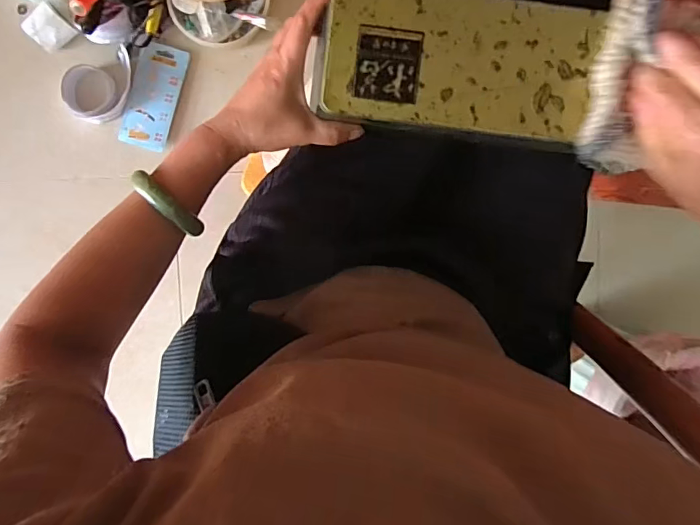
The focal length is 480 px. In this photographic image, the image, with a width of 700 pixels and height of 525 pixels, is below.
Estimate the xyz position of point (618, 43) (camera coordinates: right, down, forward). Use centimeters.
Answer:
(18.1, -15.3, 34.1)

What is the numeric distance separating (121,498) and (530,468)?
0.536ft

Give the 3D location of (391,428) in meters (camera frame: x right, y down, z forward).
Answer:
(0.015, 0.068, 0.219)

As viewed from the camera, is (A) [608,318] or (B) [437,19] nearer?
(B) [437,19]

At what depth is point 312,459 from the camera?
0.641 feet

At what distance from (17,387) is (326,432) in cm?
15.8

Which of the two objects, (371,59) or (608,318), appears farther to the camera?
(608,318)

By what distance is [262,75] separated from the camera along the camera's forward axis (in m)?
0.35

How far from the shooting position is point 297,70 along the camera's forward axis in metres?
0.35

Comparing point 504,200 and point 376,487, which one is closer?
point 376,487

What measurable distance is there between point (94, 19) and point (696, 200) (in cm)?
77.7

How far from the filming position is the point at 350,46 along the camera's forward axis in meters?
0.32

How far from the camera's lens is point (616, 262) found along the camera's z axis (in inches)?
38.82

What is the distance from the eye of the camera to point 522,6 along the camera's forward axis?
1.099 ft

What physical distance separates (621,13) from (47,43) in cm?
81.9

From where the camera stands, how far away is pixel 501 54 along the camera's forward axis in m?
0.34

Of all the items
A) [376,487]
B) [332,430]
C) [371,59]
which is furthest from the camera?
[371,59]

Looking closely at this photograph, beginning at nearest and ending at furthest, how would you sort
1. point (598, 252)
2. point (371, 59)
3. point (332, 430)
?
point (332, 430)
point (371, 59)
point (598, 252)

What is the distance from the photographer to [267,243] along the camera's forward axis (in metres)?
0.41

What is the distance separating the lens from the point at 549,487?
21.2cm

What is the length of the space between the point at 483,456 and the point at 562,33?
0.29 m

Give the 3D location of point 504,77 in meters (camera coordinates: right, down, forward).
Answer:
(0.107, -0.134, 0.342)

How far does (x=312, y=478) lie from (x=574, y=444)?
0.12 meters
